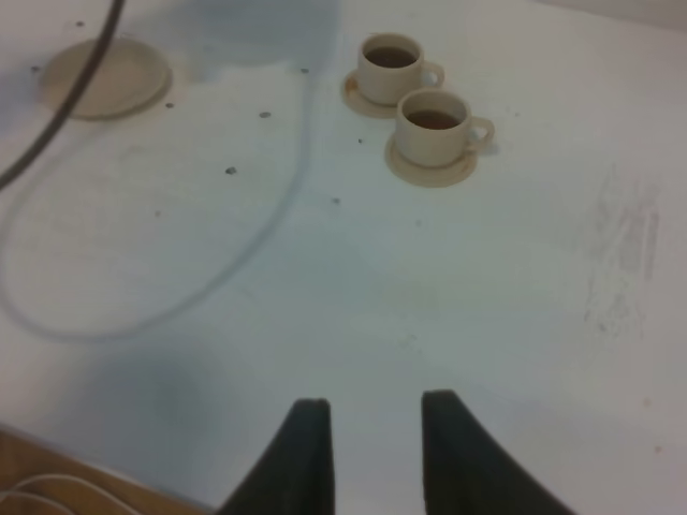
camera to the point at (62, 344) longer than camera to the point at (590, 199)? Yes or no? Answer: No
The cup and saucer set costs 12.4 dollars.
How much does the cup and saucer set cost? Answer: 12.4 dollars
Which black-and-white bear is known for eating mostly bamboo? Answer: The giant panda
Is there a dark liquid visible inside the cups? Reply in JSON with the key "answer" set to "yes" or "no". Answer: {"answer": "yes"}
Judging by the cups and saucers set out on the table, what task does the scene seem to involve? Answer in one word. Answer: Serving
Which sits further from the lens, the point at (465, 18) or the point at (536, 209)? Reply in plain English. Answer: The point at (465, 18) is further away.
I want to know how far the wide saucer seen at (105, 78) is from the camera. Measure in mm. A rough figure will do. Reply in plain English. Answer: It's roughly 560 mm from the lens.
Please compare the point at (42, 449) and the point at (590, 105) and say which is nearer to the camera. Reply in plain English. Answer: The point at (42, 449) is the nearer one.
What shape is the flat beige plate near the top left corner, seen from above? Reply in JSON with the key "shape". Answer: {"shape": "round"}
